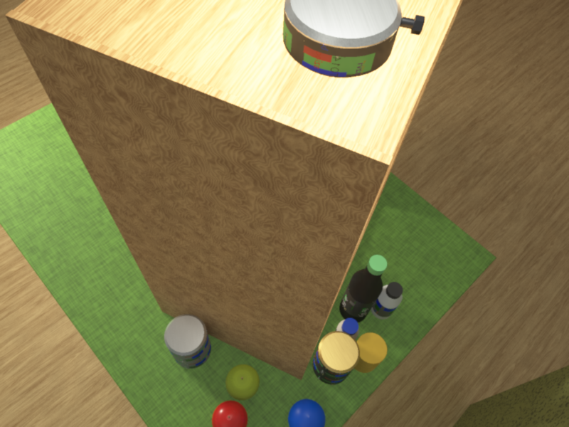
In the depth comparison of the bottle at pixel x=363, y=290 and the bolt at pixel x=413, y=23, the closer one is the bolt.
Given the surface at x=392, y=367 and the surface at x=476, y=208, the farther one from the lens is the surface at x=476, y=208.
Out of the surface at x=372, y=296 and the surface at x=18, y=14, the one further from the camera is the surface at x=372, y=296.
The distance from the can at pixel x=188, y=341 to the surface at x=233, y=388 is 12.0 cm.
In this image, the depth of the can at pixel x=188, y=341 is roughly 81.6 cm.
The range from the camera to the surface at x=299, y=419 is 80.5 cm.
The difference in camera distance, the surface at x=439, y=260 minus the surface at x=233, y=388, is 21.0 cm.
